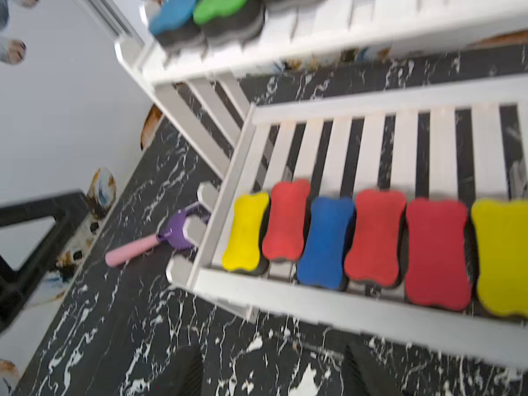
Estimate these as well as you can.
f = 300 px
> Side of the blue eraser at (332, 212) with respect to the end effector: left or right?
Right
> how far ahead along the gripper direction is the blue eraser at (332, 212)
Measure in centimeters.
14.9 centimeters
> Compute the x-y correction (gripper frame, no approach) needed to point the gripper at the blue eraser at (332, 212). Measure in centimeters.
Right 4.7 centimeters / down 3.9 centimeters
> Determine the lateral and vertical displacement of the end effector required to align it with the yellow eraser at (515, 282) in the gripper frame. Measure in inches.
Right 5.6 inches / down 1.5 inches
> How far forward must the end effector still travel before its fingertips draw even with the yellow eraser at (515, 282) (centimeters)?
7.5 centimeters
